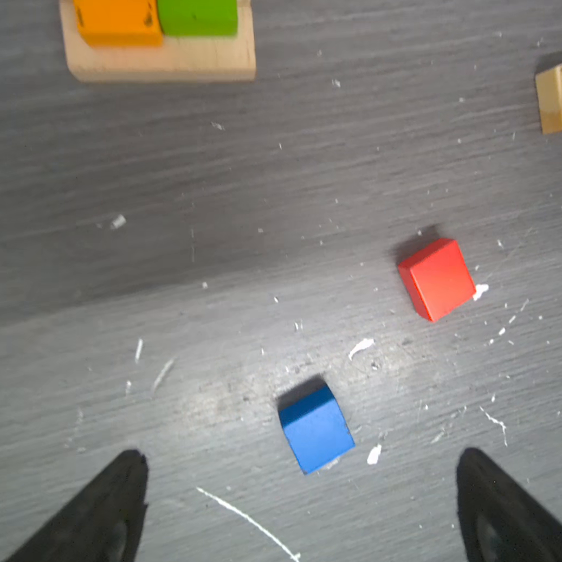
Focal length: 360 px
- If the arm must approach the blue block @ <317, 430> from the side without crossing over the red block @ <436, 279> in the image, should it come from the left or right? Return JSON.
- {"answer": "left"}
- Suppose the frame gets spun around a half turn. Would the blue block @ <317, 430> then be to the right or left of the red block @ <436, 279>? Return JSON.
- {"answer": "right"}
